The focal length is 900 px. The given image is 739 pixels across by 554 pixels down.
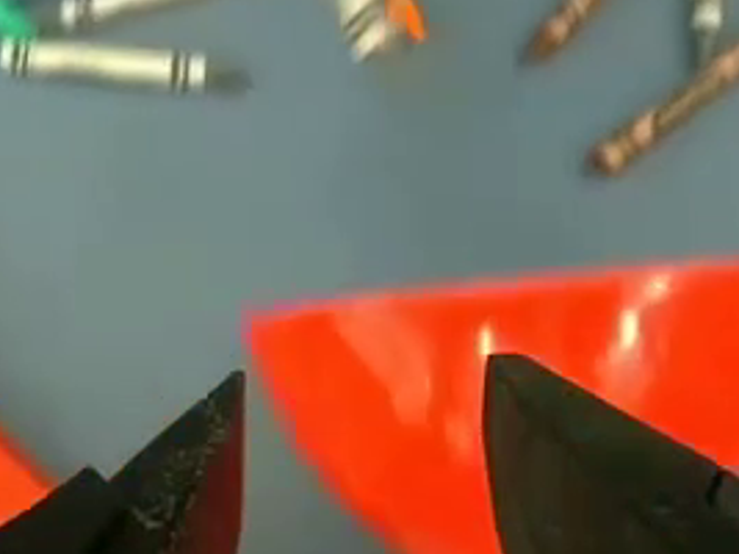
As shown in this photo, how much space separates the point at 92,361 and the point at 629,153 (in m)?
0.176

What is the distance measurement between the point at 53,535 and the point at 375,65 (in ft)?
0.841

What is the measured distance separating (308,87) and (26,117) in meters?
0.100

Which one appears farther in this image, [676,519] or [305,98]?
[305,98]

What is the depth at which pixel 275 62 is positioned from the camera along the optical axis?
0.302 m

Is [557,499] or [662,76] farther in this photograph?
[662,76]

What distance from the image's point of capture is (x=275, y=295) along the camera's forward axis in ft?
0.905

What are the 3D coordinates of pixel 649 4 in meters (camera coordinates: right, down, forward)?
(0.090, -0.090, 0.302)

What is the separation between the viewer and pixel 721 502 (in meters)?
0.073

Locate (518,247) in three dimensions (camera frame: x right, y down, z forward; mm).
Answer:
(44, -9, 277)

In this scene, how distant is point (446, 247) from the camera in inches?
10.95

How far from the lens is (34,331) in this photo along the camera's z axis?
275mm

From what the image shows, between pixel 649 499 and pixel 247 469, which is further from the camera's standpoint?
pixel 247 469

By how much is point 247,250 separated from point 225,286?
0.013 meters

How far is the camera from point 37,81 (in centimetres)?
30.5

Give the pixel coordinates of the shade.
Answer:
(557,358)

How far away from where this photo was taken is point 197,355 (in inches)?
10.66

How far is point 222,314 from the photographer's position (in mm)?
275
